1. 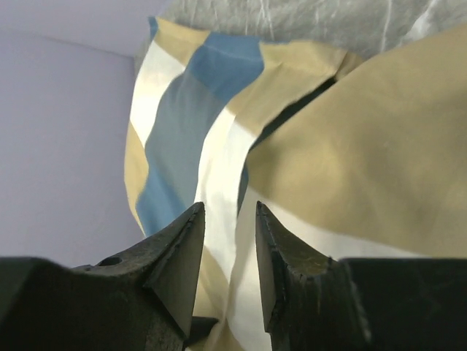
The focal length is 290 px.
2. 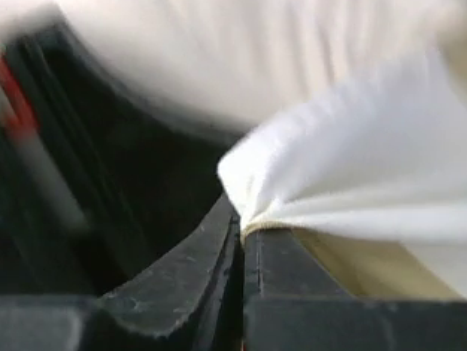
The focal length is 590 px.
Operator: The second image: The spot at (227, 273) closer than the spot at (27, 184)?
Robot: yes
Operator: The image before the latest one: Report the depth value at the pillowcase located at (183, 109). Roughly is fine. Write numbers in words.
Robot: thirty-six centimetres
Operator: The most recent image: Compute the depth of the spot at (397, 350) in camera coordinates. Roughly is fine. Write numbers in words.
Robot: three centimetres
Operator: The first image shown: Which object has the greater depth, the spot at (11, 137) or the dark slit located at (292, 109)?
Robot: the spot at (11, 137)
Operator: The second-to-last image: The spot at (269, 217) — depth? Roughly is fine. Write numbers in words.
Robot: twelve centimetres
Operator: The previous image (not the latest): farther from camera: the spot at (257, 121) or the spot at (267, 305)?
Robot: the spot at (257, 121)
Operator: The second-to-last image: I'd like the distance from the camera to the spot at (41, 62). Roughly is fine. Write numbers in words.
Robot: seventy-three centimetres
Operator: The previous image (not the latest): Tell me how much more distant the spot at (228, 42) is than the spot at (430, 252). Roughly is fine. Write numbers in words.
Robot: seventeen centimetres
